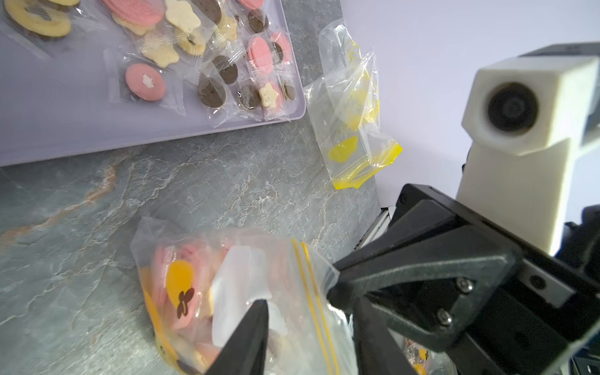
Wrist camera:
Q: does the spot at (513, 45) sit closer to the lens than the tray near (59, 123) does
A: No
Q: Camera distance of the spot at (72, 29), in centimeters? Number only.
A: 17.5
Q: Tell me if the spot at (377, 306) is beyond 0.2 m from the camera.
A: No
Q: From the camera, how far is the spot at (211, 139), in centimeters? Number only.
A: 26.2
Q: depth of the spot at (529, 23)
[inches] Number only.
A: 17.7
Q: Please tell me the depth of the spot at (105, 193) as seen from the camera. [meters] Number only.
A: 0.185
